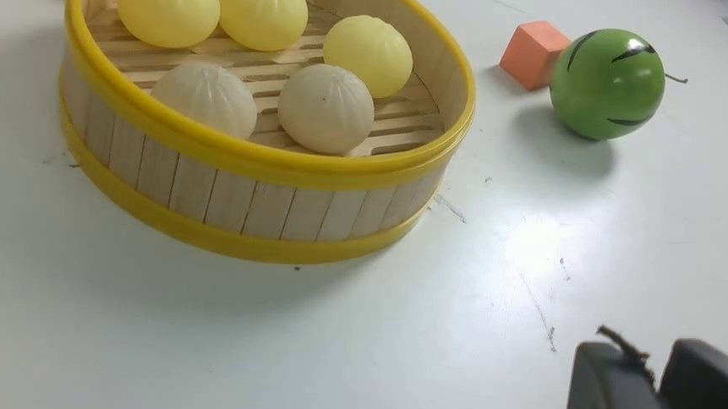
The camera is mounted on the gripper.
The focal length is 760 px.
[request] How much distance separates the camera from the spot at (x=407, y=126)?
[reply] about 44.8 centimeters
[request] Pick the nearer of the spot at (x=477, y=0) and the spot at (x=678, y=221).
[reply] the spot at (x=678, y=221)
[request] Pick the nearer of the spot at (x=137, y=389) and the spot at (x=505, y=182).
[reply] the spot at (x=137, y=389)
[request] Tell me the distance from the viewpoint to the spot at (x=348, y=340).
[reply] about 36.2 centimeters
